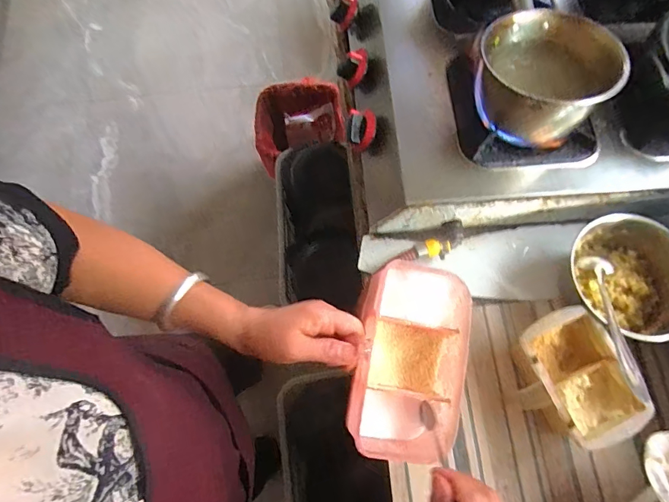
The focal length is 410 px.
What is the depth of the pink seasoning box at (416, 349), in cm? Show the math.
Edge pixels: (422, 261), (398, 462)
True size parallel to the image plane ~ 20.4 cm
Size in the image = sqrt((422 - 398)**2 + (462 - 261)**2) = 202 px
Distance = focal length * true size / size in the image = 410 * 20.4 / 202 = 41.4 cm
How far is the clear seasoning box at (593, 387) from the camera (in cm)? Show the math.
Edge pixels: (534, 322), (633, 438)
True size parallel to the image plane ~ 18.4 cm
Size in the image = sqrt((633 - 534)**2 + (438 - 322)**2) = 153 px
Distance = focal length * true size / size in the image = 410 * 18.4 / 153 = 49.3 cm
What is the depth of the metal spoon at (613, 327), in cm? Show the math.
Edge pixels: (596, 256), (643, 404)
True size parallel to the image plane ~ 18.4 cm
Size in the image = sqrt((643 - 596)**2 + (404 - 256)**2) = 155 px
Distance = focal length * true size / size in the image = 410 * 18.4 / 155 = 48.7 cm
